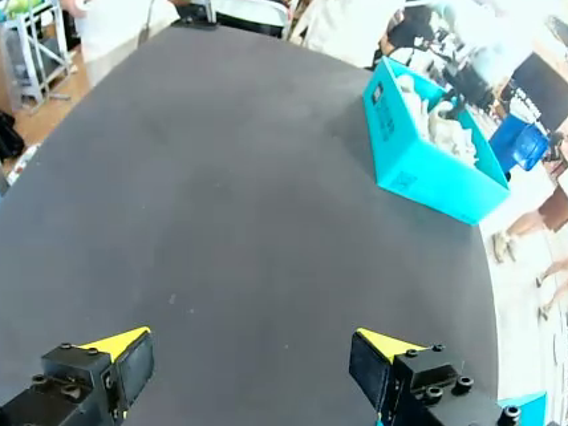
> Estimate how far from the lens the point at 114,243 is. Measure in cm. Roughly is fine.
32 cm.
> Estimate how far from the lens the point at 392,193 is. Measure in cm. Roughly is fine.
53 cm.
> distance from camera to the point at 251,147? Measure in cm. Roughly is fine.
49 cm.
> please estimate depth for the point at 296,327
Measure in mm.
336 mm.
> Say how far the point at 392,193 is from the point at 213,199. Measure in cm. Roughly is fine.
35 cm.
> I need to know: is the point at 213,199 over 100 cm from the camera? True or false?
False.
